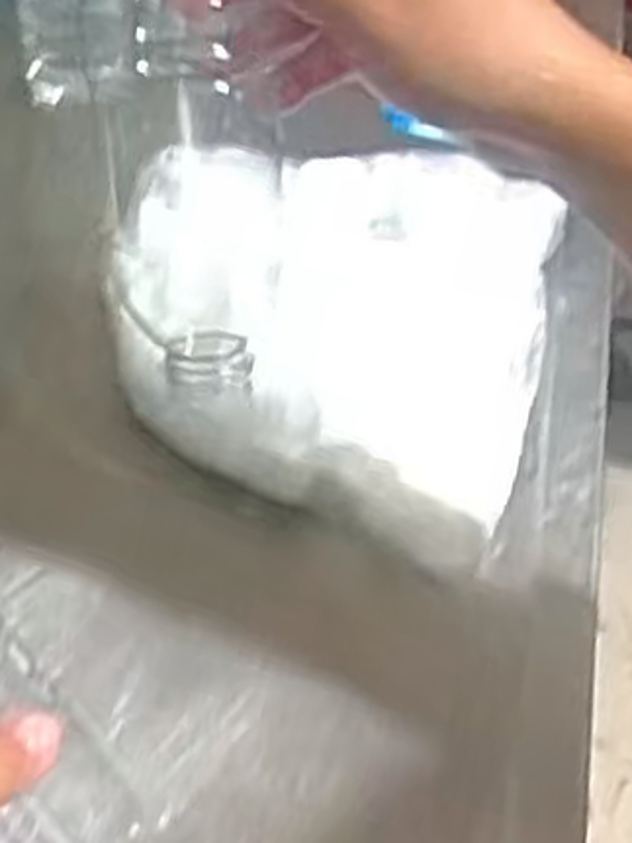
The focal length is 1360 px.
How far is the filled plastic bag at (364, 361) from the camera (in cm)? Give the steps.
Edge pixels: (114, 353), (545, 353)
Actual span ≈ 19.6 cm
Apparent span = 545 − 114 = 431 px
Depth = focal length × actual span / apparent span = 1360 × 19.6 / 431 = 61.8 cm
